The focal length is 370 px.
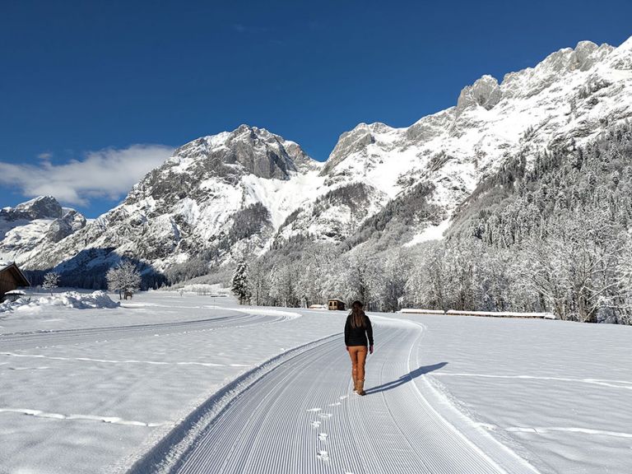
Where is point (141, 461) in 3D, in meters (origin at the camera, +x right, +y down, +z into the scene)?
(-2.05, 2.64, 4.40)

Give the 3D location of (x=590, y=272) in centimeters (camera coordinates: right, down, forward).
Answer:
(2855, 372, 3897)

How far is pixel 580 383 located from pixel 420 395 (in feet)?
14.4

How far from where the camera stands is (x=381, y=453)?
5.05 metres

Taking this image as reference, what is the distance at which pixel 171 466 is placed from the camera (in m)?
4.55

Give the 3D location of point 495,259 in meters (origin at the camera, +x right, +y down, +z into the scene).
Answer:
(34.23, 4.31, 71.31)

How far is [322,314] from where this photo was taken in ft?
159

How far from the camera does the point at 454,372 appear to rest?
10695 mm

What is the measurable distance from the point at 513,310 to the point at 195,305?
6101cm

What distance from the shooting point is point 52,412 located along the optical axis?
240 inches

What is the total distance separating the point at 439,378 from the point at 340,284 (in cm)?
6911

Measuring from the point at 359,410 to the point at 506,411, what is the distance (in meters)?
2.62

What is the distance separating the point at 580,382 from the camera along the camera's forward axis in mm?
9234

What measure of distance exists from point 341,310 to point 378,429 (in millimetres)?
63324

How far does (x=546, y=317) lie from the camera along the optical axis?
137 feet

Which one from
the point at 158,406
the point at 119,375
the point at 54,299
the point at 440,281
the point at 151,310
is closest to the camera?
the point at 158,406

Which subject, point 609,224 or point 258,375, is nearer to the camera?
point 258,375

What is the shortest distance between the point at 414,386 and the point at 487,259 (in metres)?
68.4

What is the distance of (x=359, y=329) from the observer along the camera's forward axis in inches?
334

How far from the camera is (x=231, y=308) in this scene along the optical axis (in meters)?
67.8

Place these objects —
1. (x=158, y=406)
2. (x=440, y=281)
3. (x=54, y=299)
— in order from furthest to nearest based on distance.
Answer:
(x=440, y=281) → (x=54, y=299) → (x=158, y=406)

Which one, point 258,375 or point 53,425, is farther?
point 258,375

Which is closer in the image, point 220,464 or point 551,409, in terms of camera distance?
point 220,464
